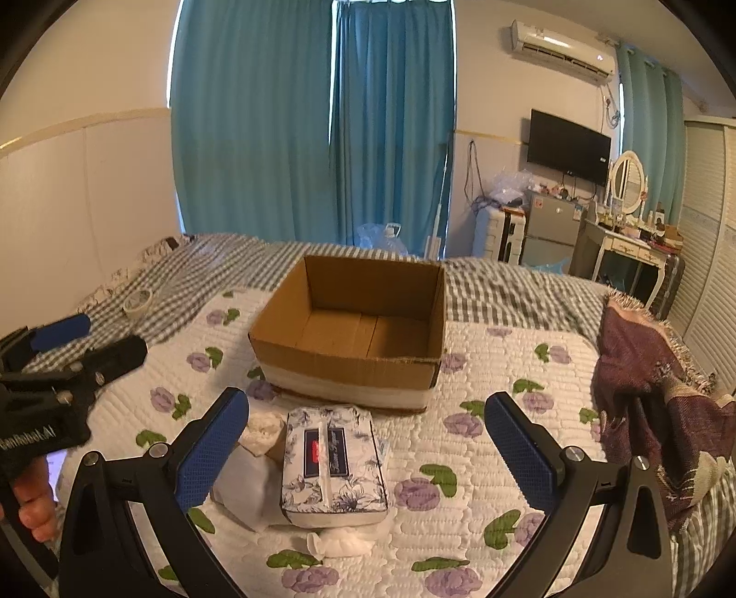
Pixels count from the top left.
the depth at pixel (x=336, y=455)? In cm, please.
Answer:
21.3 cm
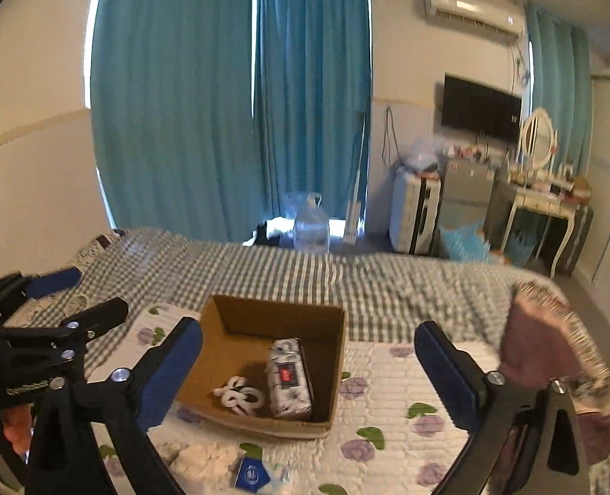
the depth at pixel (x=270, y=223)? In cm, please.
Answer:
231.3 cm
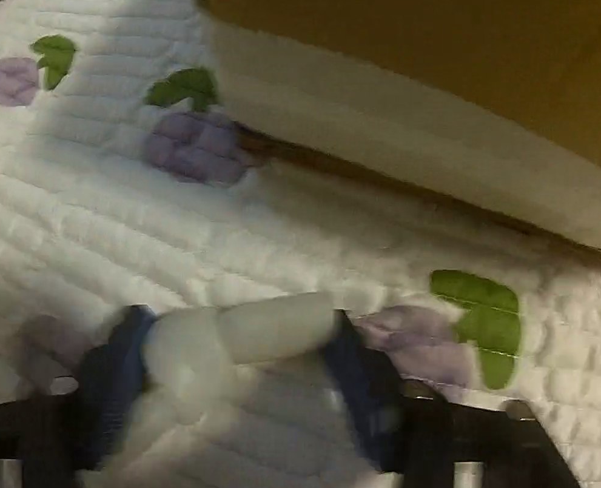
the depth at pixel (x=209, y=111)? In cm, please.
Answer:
14.8 cm
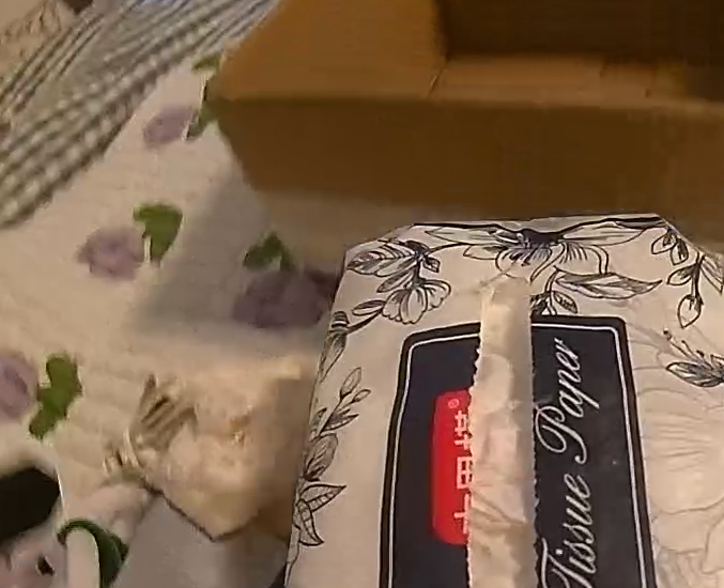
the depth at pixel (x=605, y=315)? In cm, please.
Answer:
9.8 cm
